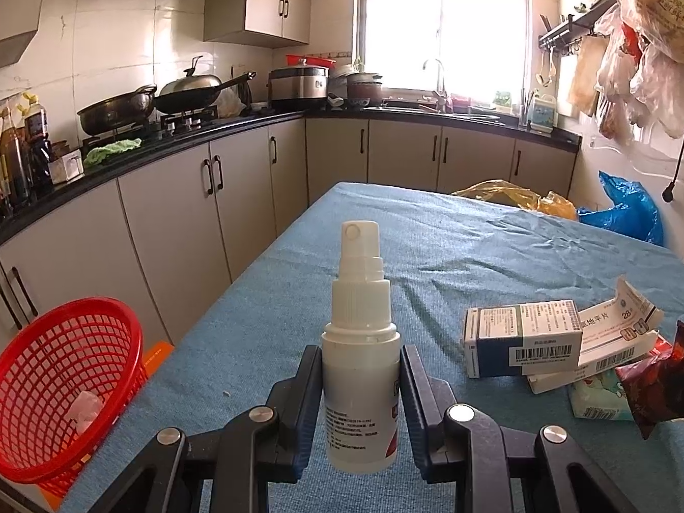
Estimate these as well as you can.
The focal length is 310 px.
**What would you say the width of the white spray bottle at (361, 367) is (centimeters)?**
roughly 2.8 cm

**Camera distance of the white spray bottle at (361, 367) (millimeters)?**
It's about 103 mm away.

